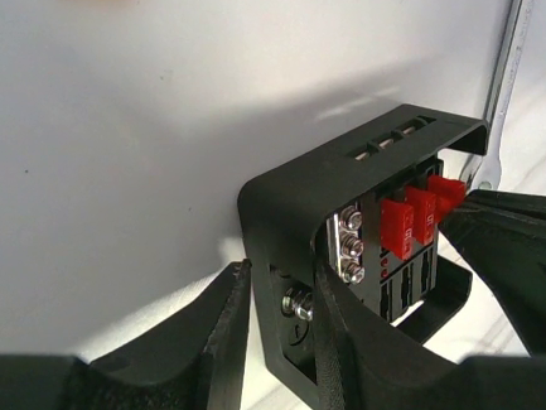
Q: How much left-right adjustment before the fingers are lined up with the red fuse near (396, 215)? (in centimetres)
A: 4.3 cm to the right
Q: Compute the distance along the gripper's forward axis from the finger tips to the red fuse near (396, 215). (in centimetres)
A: Around 1.5 cm
